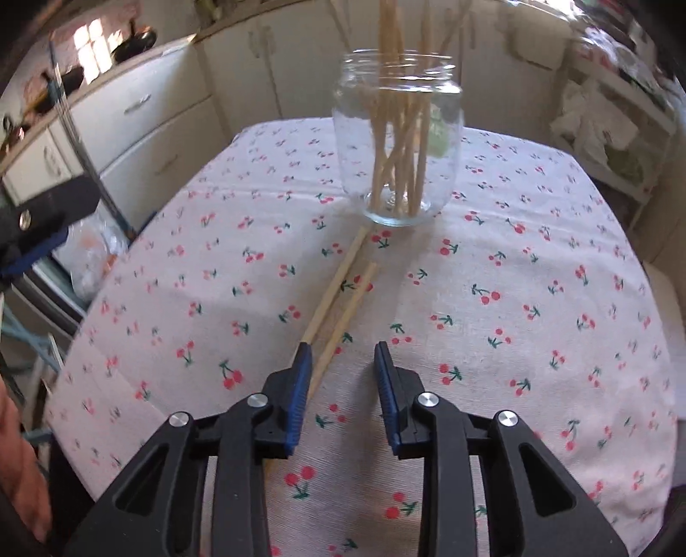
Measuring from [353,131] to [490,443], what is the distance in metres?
0.159

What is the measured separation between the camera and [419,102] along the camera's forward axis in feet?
0.359

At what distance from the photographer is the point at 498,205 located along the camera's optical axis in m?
0.190

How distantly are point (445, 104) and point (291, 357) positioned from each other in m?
0.164

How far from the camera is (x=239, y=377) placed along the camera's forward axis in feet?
0.422

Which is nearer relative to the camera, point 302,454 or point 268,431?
point 268,431

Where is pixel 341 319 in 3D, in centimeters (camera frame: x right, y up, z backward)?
(-0.2, -1.8, -14.4)

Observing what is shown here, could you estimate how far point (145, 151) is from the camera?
2.476ft

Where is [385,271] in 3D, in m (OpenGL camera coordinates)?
(0.025, 0.010, -0.161)

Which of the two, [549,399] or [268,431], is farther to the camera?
[549,399]

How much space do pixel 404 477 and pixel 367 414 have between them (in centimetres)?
3.6

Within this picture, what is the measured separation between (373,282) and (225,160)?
268mm

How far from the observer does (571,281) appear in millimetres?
138

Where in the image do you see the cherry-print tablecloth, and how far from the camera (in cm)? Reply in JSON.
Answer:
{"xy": [537, 333], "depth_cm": 12.3}

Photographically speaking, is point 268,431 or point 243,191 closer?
point 268,431

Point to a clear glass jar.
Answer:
(398, 141)

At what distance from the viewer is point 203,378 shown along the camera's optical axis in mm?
129

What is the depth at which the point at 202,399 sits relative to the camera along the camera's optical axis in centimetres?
12.1

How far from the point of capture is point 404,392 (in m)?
0.085
